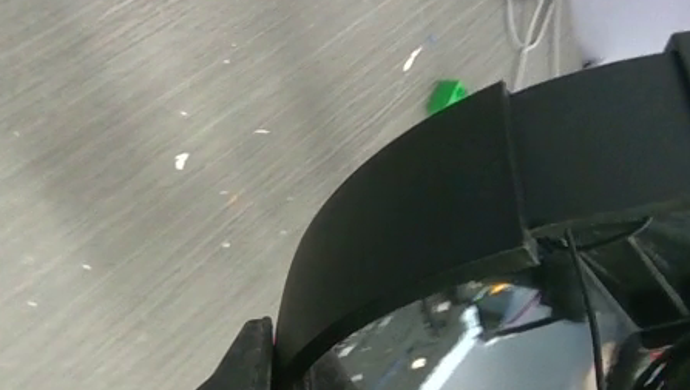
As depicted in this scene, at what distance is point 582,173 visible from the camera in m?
0.075

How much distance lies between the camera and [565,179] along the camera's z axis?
0.247ft

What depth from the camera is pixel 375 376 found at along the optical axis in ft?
1.778

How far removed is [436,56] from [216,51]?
228mm

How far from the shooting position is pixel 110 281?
0.359 metres

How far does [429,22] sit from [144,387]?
14.24 inches

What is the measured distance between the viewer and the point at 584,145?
3.01 inches

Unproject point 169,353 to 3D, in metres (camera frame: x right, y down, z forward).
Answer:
(-0.107, 0.097, 0.392)

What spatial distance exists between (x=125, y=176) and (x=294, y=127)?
0.434ft

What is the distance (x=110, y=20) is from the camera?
35.0 centimetres

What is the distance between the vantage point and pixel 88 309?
35.0 cm

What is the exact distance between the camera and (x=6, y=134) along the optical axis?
31.2 cm

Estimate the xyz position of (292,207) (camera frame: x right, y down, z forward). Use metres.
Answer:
(-0.037, 0.009, 0.461)

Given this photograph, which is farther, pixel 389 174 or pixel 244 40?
pixel 244 40

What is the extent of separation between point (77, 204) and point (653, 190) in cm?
32.1

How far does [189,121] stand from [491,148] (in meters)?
0.330

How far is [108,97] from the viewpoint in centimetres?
35.1

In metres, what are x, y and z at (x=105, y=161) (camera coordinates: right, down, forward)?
(-0.129, -0.018, 0.353)

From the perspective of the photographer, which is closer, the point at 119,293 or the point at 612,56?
the point at 119,293

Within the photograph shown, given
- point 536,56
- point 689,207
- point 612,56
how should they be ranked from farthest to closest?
point 612,56 → point 536,56 → point 689,207

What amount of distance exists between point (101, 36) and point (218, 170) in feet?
0.346

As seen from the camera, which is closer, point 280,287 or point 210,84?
point 210,84

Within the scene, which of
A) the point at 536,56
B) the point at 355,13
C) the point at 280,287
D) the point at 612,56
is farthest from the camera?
the point at 612,56
